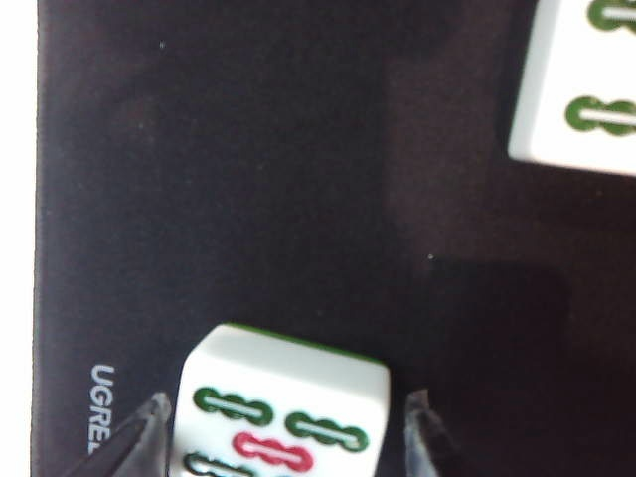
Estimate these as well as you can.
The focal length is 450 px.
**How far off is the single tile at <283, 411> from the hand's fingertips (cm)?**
0.4

